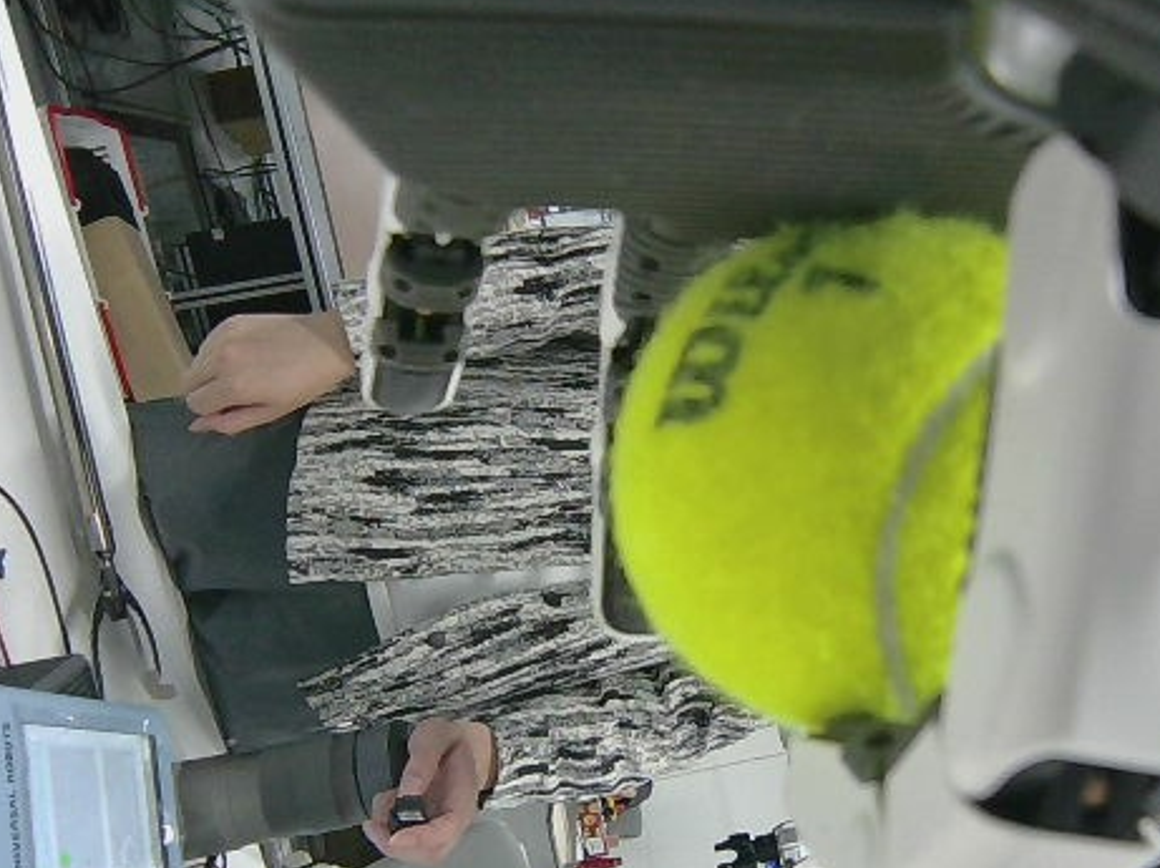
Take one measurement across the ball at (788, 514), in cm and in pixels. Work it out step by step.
True size ≈ 4.8 cm
Edge pixels: (762, 716), (826, 224)
Size in pixels = √((826 - 762)² + (716 - 224)²) = 496 px
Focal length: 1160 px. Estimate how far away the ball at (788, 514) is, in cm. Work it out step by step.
Distance = focal length · true size / size in pixels = 1160 · 4.8 / 496 = 11.2 cm
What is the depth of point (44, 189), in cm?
93.5
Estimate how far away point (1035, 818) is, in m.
0.079
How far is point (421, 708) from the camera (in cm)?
101.5
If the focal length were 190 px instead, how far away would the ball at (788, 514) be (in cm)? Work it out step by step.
Distance = focal length · true size / size in pixels = 190 · 4.8 / 496 = 1.8 cm
